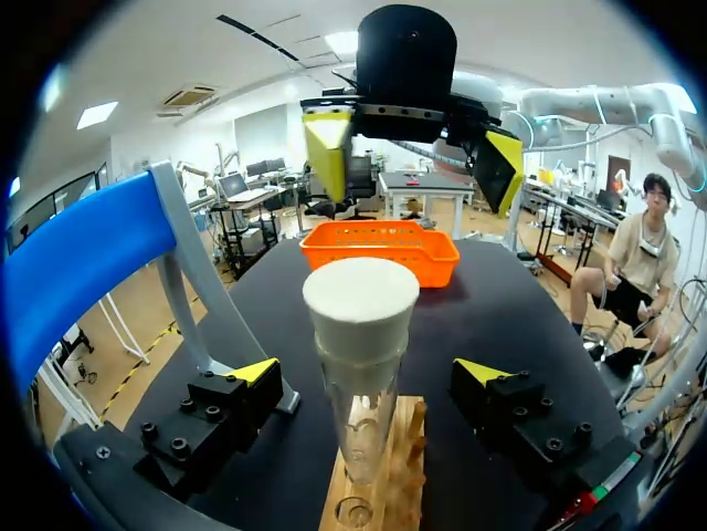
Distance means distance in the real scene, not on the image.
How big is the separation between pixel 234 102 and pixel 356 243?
4841 mm

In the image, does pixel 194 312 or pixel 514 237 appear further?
pixel 514 237

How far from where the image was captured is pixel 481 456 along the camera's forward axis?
165 mm

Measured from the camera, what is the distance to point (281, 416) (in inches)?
8.82

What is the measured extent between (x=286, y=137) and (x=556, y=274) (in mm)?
5745

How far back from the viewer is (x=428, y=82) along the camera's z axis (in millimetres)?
112

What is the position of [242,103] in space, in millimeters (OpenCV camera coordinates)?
(-2499, -3547, 3336)

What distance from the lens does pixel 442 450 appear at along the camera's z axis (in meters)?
0.18

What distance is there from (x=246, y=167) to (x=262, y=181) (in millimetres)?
970

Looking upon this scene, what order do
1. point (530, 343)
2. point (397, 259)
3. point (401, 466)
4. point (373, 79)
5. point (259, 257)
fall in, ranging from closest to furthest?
point (373, 79) → point (401, 466) → point (530, 343) → point (397, 259) → point (259, 257)

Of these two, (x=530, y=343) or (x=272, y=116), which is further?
(x=272, y=116)

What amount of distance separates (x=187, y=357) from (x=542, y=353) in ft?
1.84

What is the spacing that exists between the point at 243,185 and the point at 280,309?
7.040ft

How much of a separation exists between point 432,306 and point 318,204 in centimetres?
202.5

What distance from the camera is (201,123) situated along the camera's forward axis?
359.3 cm

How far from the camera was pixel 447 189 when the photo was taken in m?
1.56

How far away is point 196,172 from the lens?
1893 mm

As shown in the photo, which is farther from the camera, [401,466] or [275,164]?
[275,164]

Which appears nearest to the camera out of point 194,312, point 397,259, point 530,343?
point 530,343

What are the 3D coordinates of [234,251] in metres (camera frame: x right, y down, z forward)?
(-1.370, -0.262, 2.203)

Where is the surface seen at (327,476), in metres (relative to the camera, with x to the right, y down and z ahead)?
(-0.036, 0.194, 0.164)

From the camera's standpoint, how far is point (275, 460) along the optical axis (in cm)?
17.5

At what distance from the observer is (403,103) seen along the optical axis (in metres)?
0.12
